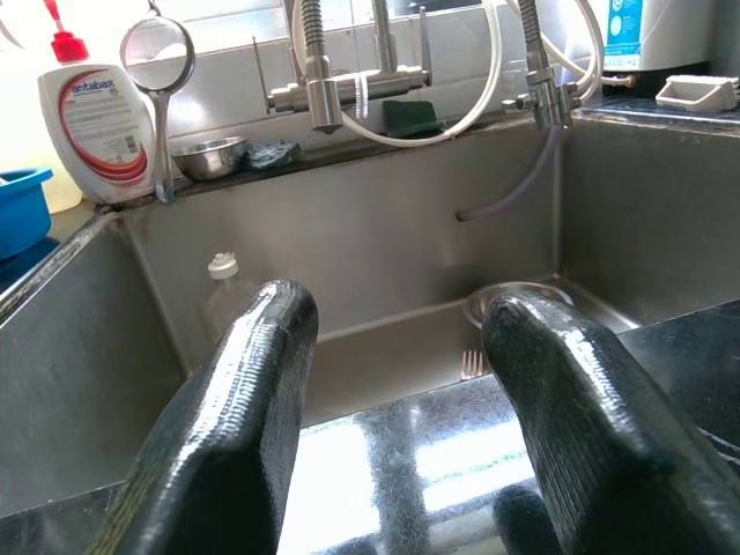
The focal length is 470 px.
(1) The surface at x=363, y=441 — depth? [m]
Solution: 0.125 meters
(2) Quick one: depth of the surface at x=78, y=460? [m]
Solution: 0.291 meters
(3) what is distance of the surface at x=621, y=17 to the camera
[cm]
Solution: 52.4 centimeters
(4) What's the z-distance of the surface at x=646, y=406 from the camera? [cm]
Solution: 5.9 centimeters
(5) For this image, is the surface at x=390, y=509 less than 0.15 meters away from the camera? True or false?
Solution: True
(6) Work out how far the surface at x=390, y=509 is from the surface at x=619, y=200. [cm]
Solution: 48.9 centimeters
